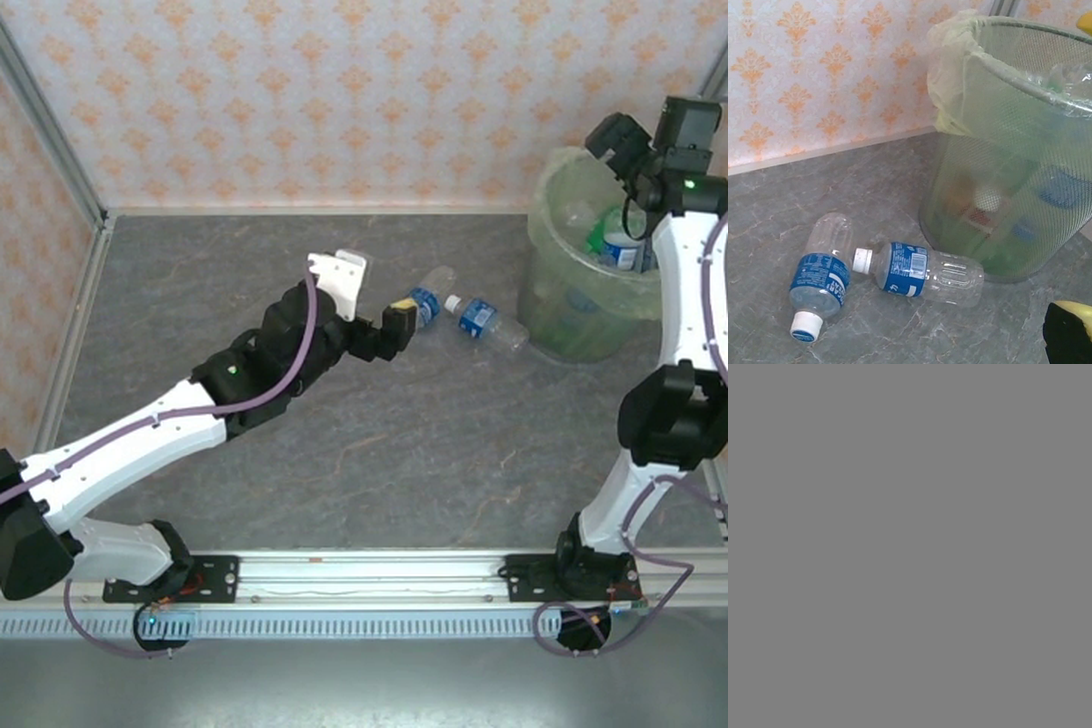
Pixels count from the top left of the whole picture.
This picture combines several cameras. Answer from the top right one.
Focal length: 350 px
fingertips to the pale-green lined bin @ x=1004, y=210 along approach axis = 28.9 cm.
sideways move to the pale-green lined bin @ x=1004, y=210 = Right 15.5 cm.
